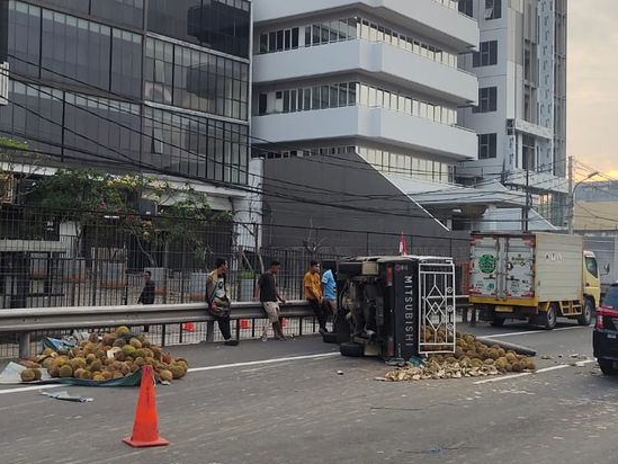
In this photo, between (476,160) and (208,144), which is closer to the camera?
(208,144)

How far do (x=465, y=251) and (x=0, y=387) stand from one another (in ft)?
79.8

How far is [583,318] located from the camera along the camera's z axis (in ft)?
77.9

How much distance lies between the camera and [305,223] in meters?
54.6

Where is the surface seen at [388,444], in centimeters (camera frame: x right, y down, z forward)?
(78, 207, 771)

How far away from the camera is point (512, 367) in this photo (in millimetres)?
13022

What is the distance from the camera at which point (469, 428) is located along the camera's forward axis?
8520 mm

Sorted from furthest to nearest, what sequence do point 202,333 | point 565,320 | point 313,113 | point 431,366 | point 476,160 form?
1. point 476,160
2. point 313,113
3. point 565,320
4. point 202,333
5. point 431,366

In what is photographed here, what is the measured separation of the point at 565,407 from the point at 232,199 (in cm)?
4676

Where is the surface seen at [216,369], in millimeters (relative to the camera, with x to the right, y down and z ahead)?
(-1459, 2180, 12500)

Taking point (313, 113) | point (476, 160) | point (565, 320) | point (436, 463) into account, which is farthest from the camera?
point (476, 160)

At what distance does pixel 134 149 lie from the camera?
47930 mm

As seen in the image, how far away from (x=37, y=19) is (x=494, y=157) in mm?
42341

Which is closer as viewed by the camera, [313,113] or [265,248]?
[265,248]

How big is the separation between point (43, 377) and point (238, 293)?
7446mm

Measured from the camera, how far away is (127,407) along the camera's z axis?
30.5ft

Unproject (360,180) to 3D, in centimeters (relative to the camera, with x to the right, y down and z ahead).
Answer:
(340, -336, 5150)

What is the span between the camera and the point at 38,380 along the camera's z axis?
10.8m

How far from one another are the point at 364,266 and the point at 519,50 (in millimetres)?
65254

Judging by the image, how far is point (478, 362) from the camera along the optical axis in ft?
43.4

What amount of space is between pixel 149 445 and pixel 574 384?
7.11 m

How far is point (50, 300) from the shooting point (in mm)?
14165
